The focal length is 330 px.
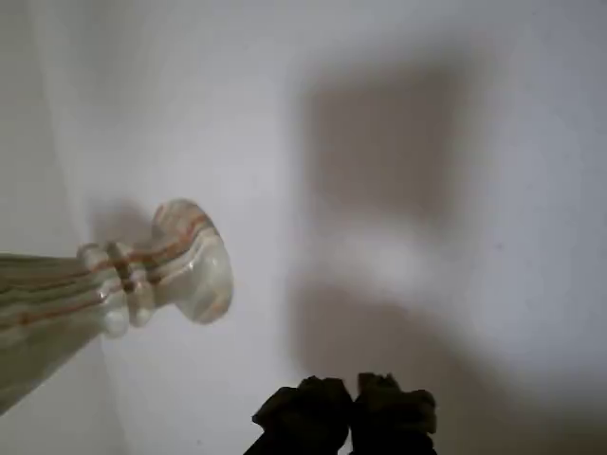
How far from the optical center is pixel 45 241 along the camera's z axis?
270mm

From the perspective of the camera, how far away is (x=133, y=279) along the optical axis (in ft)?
0.386

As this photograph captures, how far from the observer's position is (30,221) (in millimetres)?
262

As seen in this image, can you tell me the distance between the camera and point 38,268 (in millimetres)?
108
